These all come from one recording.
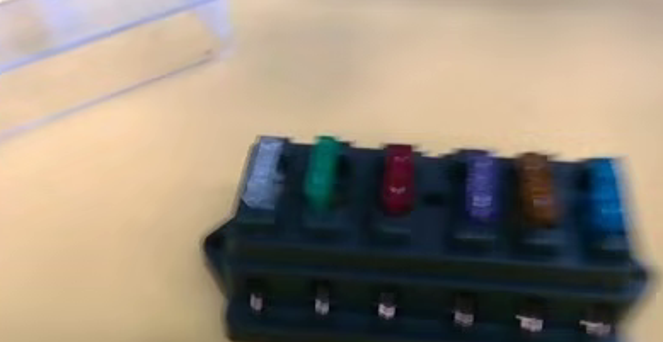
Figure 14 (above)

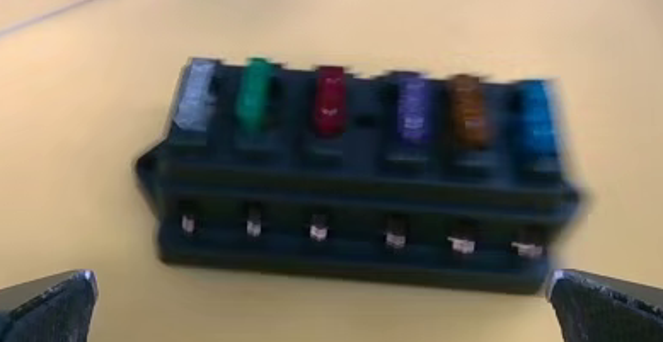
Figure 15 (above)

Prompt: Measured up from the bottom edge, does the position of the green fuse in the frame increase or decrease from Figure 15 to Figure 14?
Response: decrease

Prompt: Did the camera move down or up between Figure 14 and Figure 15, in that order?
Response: down

